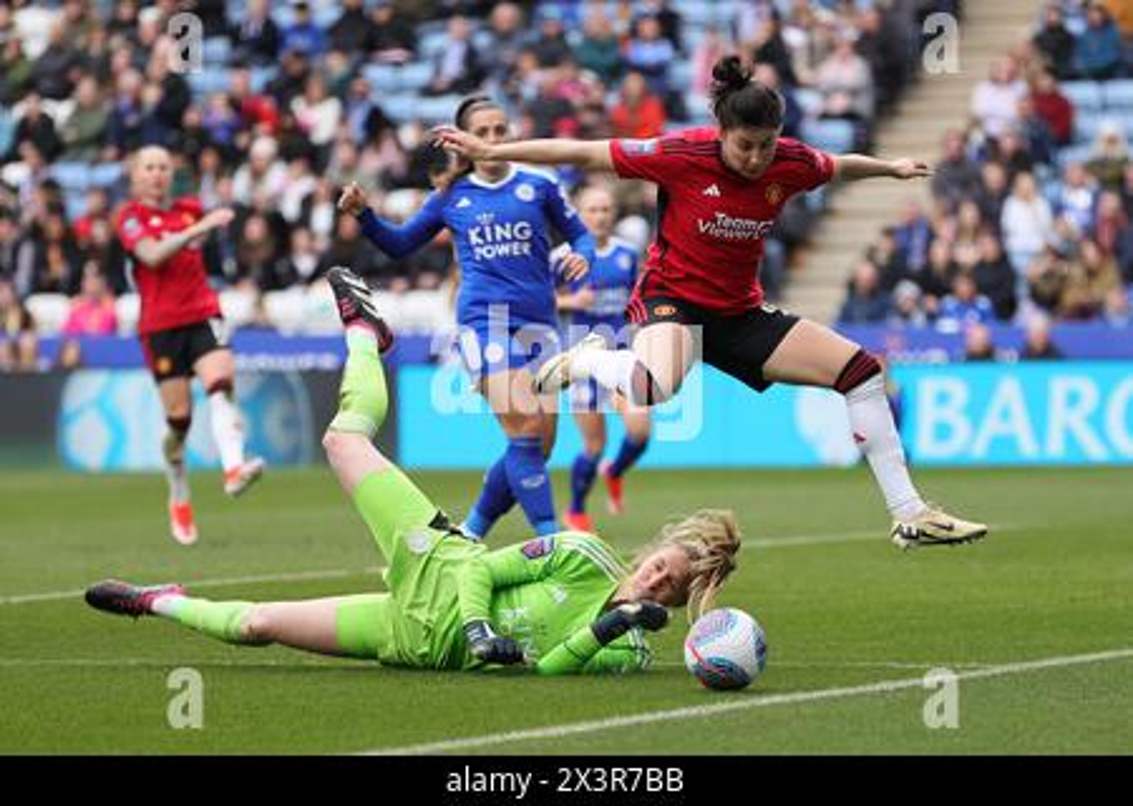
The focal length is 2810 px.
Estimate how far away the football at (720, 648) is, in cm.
977.3
